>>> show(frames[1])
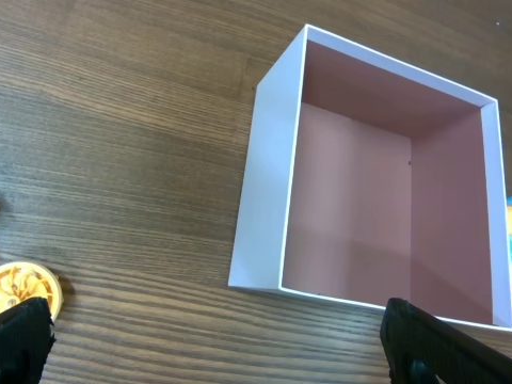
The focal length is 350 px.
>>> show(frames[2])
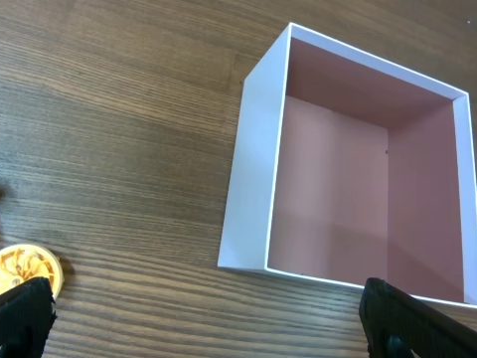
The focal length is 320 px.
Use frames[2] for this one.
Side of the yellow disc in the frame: left.
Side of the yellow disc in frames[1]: left.
